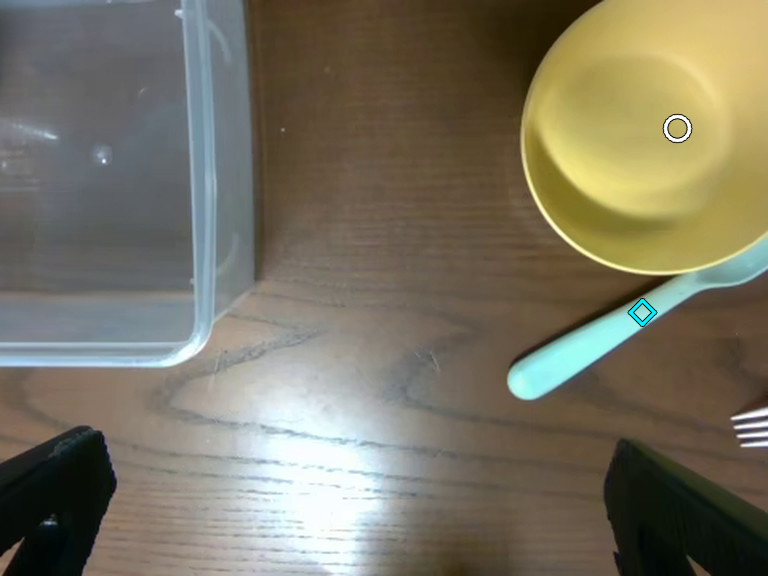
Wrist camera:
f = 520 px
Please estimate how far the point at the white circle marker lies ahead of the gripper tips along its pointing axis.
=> ~7 inches
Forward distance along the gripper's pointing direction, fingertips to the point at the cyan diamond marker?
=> ~6 inches
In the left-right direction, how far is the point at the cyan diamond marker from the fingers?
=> right 6 inches
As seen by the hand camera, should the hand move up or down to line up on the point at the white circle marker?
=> up
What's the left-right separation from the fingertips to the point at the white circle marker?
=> right 6 inches
